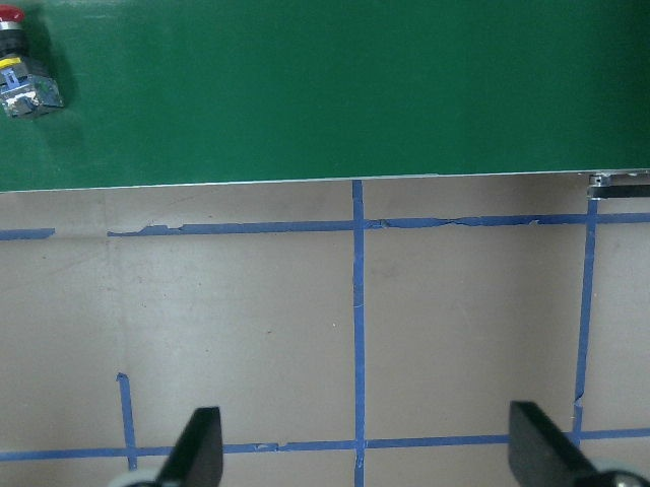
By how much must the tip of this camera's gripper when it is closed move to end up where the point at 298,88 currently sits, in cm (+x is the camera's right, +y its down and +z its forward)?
(-3.5, -18.2, 22.0)

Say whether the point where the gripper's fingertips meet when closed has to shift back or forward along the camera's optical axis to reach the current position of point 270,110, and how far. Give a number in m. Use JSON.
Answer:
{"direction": "forward", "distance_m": 0.221}

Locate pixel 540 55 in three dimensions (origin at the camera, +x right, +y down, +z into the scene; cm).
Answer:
(17.3, -15.3, 38.2)

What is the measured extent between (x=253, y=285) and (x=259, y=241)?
0.150ft

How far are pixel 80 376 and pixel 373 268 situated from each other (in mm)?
325

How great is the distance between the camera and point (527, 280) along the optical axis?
0.488 m

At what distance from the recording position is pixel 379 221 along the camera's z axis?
1.554 ft

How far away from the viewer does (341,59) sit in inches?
14.87

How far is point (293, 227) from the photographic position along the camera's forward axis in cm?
47.2

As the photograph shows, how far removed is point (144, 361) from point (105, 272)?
0.331 feet

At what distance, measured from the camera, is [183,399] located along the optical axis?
1.636ft

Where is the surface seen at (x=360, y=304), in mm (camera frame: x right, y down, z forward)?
(34, 63, 487)

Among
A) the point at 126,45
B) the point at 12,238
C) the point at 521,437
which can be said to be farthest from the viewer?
the point at 12,238

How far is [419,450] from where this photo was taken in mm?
516

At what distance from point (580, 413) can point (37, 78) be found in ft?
2.002

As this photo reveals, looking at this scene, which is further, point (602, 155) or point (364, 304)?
point (364, 304)

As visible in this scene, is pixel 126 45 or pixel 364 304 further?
pixel 364 304

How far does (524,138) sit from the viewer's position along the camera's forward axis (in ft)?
1.281

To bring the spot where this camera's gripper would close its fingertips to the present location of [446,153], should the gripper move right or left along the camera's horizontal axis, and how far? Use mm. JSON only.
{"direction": "right", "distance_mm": 87}

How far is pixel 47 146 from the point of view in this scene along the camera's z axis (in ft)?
1.257

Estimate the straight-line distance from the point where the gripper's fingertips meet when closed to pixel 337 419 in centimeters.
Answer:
37.1

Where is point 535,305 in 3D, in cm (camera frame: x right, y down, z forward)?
(21.7, 6.5, 49.3)

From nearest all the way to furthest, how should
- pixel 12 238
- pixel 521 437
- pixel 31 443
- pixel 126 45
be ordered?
1. pixel 521 437
2. pixel 126 45
3. pixel 12 238
4. pixel 31 443

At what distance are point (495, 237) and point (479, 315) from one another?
3.23 inches

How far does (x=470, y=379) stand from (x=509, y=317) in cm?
7.9

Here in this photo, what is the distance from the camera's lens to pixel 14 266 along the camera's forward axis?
47.0 cm

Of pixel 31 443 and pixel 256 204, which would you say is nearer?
pixel 256 204
